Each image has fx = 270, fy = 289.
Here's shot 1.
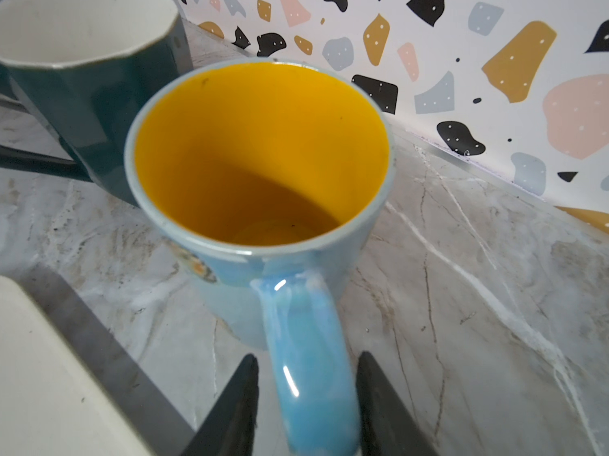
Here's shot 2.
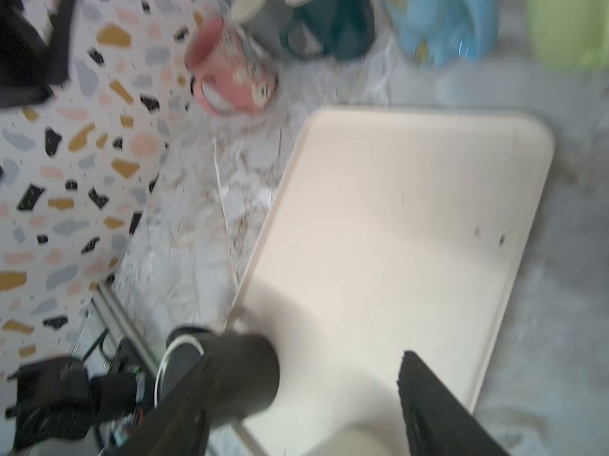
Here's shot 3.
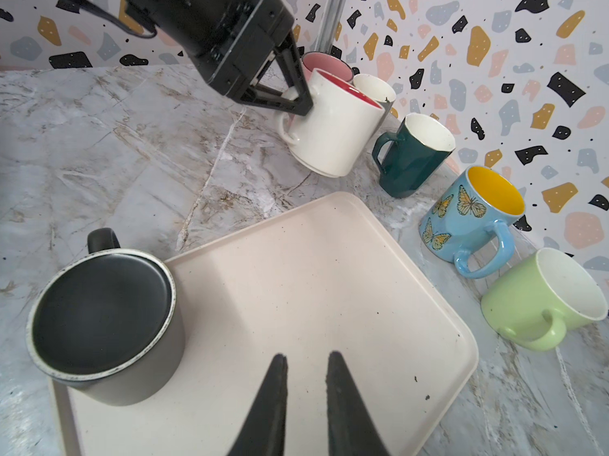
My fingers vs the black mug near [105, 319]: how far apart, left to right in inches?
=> left 5 inches
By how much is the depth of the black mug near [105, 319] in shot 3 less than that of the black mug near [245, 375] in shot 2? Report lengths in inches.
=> 4 inches
